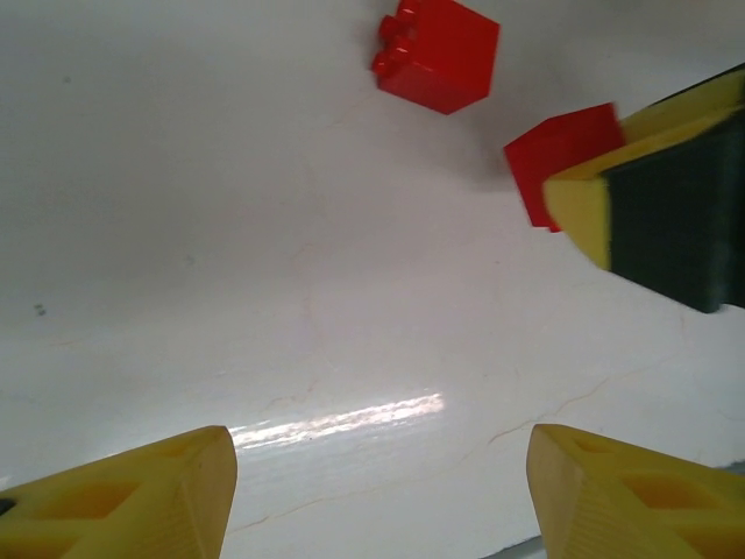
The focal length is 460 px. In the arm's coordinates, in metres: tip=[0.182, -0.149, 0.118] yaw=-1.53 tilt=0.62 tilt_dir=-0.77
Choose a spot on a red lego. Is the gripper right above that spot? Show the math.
Red lego: pixel (435, 58)
Where the gripper would land: (263, 358)
Offset right in the picture: about 0.062 m
Offset up in the picture: about 0.118 m
Picture right, in the arm's axes = (cos(yaw), sin(yaw)) = (cos(-1.53), sin(-1.53)) = (0.041, -0.999)
Picture up, in the arm's axes = (-sin(yaw), cos(yaw)) = (0.999, 0.041)
Move = offset right * picture right + offset up * picture up = 0.062 * (0.041, -0.999) + 0.118 * (0.999, 0.041) = (0.120, -0.057) m
New position = tip + move = (0.182, -0.149) + (0.120, -0.057) = (0.302, -0.206) m
Distance to move = sqrt(0.120^2 + (-0.057)^2) = 0.133 m
Lined up (within 0.02 m)? 0.133 >= 0.02, so no
